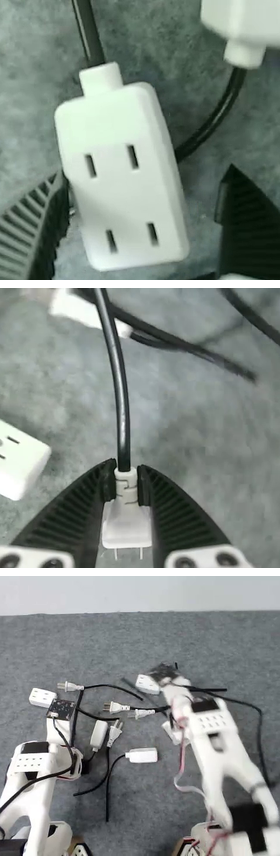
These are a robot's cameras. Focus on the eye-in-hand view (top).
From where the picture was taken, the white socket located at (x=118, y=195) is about 10 cm away.
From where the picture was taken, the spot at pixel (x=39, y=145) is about 11 cm away.
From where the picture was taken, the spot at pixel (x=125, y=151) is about 10 cm away.
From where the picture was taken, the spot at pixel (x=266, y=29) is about 8 cm away.
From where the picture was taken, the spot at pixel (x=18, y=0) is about 10 cm away.
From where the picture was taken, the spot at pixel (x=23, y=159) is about 12 cm away.
